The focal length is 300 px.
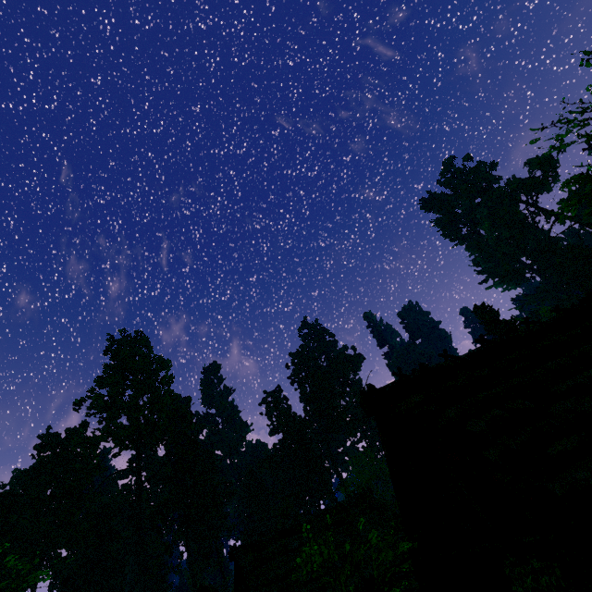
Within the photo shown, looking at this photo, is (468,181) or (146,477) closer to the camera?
(146,477)

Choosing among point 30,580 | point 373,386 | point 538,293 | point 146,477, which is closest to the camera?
point 373,386

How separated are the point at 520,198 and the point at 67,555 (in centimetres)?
12274

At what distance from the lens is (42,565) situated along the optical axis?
4228 cm

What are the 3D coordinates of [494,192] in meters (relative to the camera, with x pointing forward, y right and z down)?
(68.75, 46.08, -23.96)

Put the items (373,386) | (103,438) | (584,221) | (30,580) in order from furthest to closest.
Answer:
(584,221), (103,438), (30,580), (373,386)

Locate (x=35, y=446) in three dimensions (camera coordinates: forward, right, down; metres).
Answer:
(51.75, -45.52, 26.28)

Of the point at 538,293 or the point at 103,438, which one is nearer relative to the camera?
the point at 103,438

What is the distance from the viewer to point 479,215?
73250mm

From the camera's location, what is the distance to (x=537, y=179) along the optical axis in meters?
59.2

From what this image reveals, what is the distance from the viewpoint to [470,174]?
75750 millimetres

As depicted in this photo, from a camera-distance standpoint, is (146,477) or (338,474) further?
(338,474)

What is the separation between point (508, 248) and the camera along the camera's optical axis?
2628 inches

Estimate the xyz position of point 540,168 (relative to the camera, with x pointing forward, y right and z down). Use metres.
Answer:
(59.91, 49.52, -25.74)

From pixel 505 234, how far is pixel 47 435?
102215 mm

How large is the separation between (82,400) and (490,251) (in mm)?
94951

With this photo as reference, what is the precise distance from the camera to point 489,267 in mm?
76000

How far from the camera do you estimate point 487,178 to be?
73.1 m

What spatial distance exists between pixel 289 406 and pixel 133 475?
37.6m

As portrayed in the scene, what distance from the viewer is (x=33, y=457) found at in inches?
1986

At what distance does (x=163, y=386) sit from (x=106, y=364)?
1062cm

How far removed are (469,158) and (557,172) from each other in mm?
20126

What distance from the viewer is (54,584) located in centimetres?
6419
